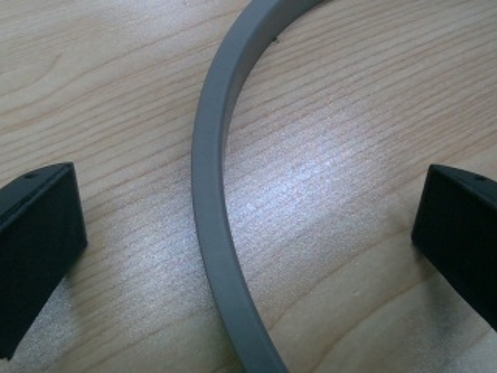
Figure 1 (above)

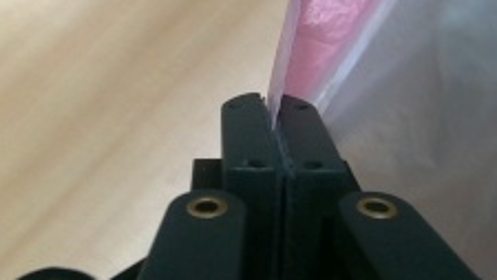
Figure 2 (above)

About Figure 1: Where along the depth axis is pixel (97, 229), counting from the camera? About 9.4 centimeters.
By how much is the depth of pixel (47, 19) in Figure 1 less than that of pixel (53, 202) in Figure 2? 17.9 centimeters.
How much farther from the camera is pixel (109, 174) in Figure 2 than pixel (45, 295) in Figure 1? 23.8 centimeters.
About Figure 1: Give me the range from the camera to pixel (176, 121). About 10.9 centimeters.
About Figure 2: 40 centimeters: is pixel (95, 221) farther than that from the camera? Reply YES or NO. NO.
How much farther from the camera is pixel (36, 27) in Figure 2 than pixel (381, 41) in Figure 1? 21.5 centimeters.
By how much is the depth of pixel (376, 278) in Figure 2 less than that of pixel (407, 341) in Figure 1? 2.5 centimeters.
